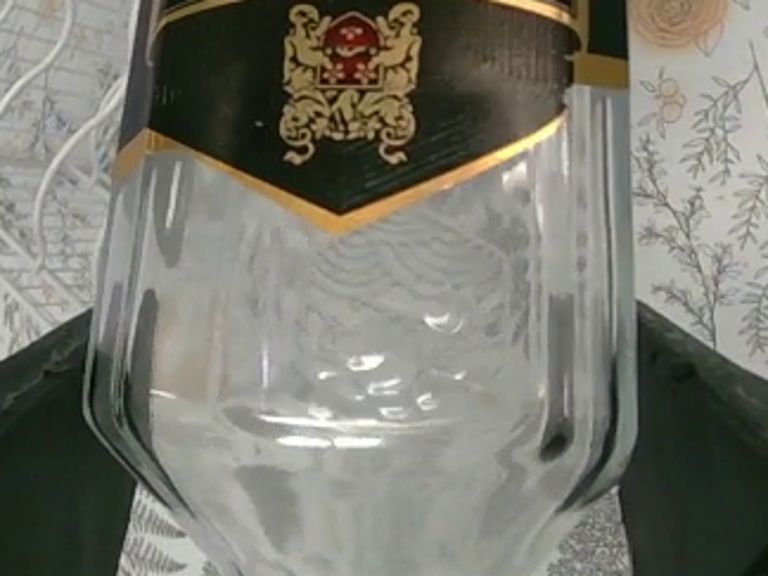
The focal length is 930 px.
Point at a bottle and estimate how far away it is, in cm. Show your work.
Position in the image: (366, 354)
Edges: (114, 189), (629, 189)
Span in the image = 629 - 114 = 515 px
Physical span ≈ 6.5 cm
Distance = focal length · physical span / span in the image = 930 · 6.5 / 515 = 11.7 cm
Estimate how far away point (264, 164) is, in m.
0.11
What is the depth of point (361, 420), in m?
0.11
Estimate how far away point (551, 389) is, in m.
0.11
